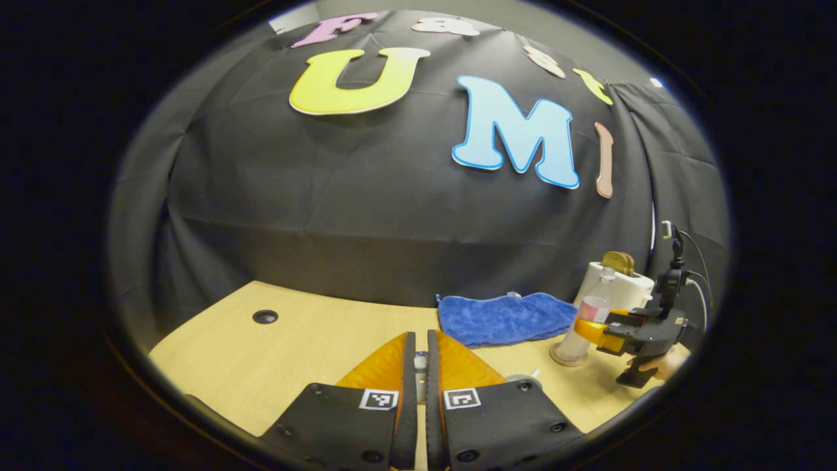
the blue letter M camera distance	40.0 cm.
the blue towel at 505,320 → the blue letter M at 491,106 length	58.3 cm.
